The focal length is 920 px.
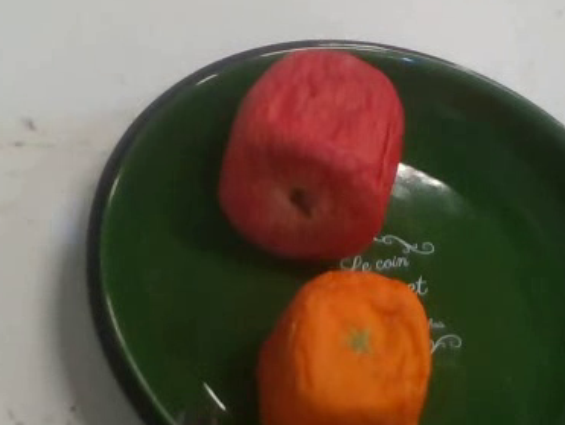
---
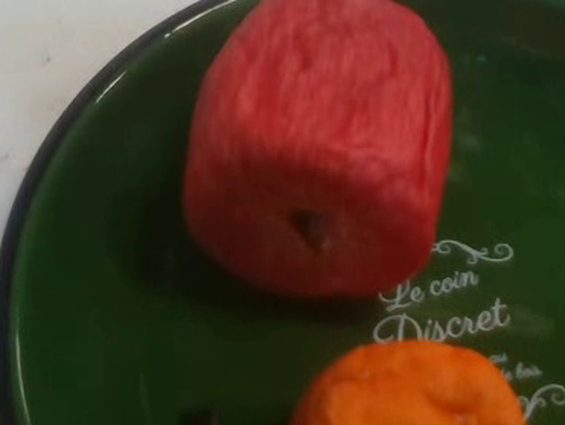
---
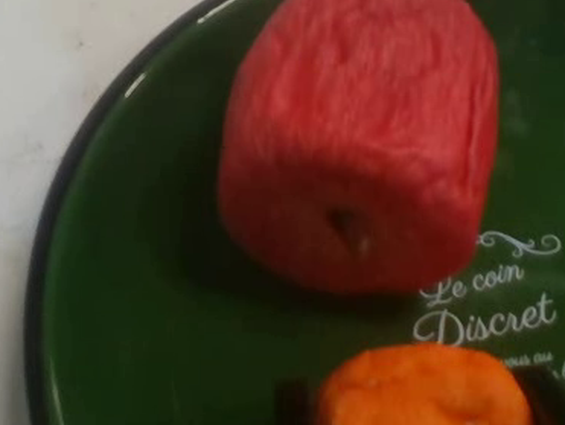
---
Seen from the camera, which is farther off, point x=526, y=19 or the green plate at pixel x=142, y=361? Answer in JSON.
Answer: {"result": "point x=526, y=19"}
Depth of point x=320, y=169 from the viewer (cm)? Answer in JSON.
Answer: {"result_cm": 20.2}
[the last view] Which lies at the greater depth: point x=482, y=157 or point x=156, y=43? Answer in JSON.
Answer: {"result": "point x=156, y=43"}
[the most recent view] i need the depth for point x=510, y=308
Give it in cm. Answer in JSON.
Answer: {"result_cm": 25.0}
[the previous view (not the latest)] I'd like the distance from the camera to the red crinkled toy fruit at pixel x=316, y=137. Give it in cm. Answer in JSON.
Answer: {"result_cm": 20.8}
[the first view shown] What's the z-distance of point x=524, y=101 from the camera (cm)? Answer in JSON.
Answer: {"result_cm": 40.7}
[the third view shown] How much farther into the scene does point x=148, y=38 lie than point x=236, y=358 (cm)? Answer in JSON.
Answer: {"result_cm": 5.0}
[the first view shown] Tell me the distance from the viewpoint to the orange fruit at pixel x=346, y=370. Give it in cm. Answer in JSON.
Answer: {"result_cm": 29.0}
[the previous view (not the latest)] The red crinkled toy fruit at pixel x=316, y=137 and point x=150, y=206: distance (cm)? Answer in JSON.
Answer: {"result_cm": 6.8}
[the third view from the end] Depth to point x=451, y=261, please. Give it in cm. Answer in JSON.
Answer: {"result_cm": 38.4}
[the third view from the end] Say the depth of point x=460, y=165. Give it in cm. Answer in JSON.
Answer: {"result_cm": 41.0}
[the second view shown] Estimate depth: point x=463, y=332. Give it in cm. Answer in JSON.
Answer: {"result_cm": 25.5}
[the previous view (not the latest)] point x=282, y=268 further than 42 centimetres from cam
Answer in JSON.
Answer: {"result": false}
